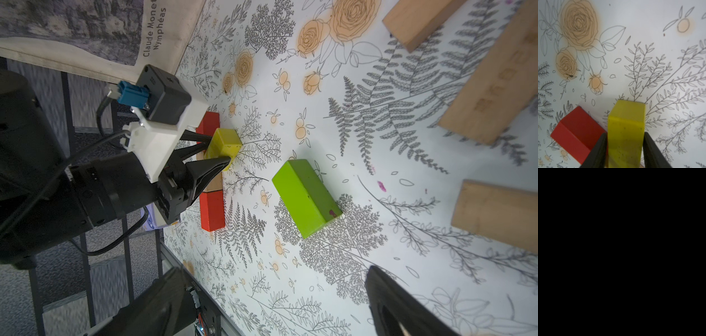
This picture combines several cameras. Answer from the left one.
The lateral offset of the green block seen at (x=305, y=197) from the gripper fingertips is 1.1 inches right.
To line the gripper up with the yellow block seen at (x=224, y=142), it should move 2.6 inches left and 0.1 inches up.
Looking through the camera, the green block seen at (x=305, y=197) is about 6.3 inches away.
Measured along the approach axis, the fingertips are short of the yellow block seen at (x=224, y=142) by 7.2 inches.
